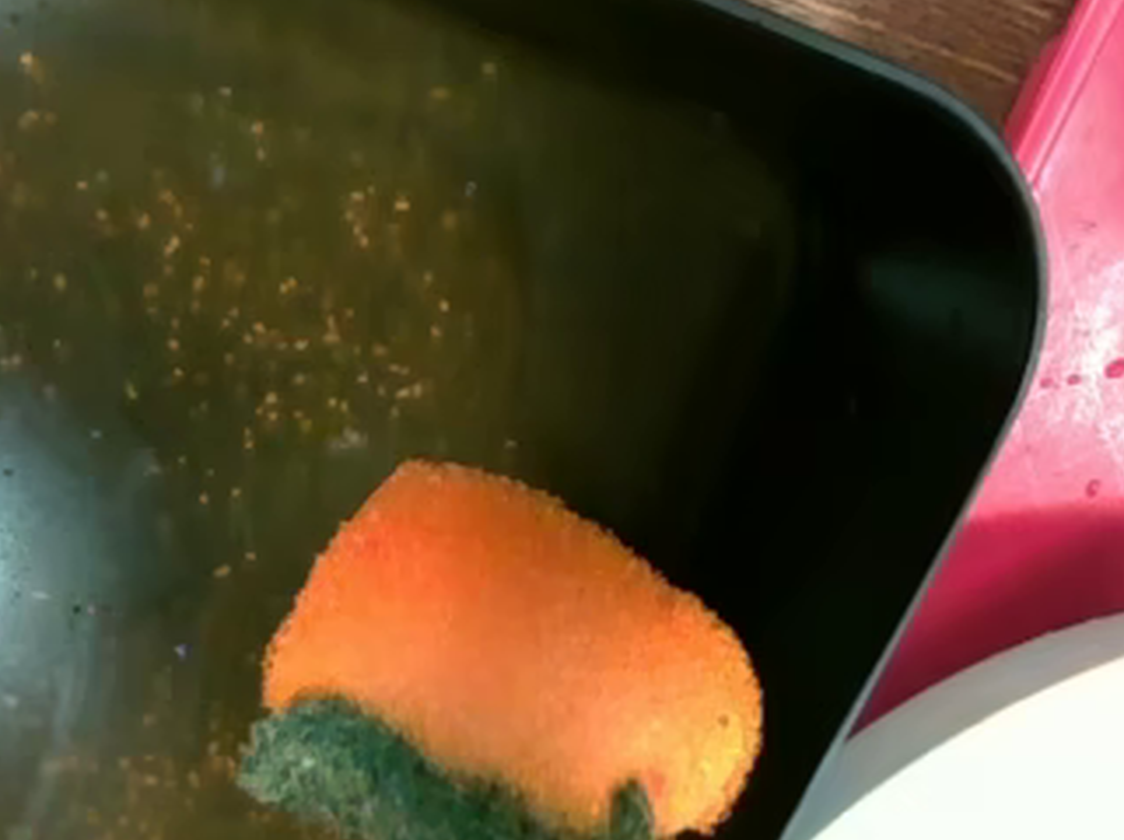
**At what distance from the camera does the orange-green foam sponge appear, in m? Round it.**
The orange-green foam sponge sits about 0.08 metres away.

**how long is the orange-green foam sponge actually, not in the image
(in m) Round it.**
I'd put the orange-green foam sponge at 0.04 metres.

